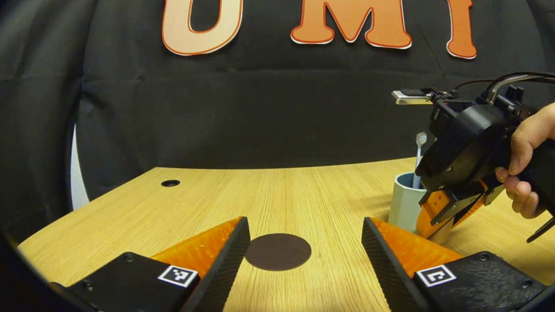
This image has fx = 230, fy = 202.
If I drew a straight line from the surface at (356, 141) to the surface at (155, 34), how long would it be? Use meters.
Around 0.355 meters.
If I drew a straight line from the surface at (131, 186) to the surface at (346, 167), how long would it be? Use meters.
Around 0.312 meters.
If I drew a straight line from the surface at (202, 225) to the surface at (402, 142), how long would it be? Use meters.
Around 0.307 meters.
